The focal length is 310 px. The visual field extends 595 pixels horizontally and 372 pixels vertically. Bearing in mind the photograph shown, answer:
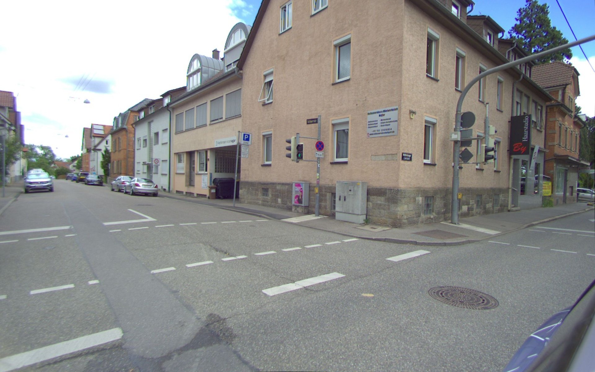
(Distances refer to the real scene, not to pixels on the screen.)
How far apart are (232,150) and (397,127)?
48.7 ft

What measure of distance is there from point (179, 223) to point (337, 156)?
6680 millimetres

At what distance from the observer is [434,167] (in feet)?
36.8

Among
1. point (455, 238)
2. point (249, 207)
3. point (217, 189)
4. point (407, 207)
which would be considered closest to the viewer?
point (455, 238)

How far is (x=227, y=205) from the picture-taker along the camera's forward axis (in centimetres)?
1589

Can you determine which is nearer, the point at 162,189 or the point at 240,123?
the point at 240,123

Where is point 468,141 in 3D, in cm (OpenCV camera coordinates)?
(641, -145, 1126)

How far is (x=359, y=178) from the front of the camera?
1110 cm

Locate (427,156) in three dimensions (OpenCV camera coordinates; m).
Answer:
(5.09, -0.93, 11.65)

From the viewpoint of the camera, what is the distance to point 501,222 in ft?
40.2

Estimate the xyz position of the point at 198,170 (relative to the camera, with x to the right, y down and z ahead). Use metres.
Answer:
(-7.26, -0.89, 23.42)

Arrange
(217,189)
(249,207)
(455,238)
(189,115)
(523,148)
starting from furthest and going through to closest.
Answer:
(189,115) > (217,189) > (523,148) > (249,207) > (455,238)

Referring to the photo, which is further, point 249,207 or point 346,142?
point 249,207

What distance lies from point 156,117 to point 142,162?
6760mm

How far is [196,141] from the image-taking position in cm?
2313

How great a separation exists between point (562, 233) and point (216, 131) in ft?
59.4

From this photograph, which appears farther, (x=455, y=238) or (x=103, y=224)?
(x=103, y=224)

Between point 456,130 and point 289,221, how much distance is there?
6.85m

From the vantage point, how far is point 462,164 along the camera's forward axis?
12913 millimetres

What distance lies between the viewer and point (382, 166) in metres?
10.4

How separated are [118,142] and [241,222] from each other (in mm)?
42731

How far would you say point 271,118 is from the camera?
15.2 meters

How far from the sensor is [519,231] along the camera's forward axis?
10.9 m
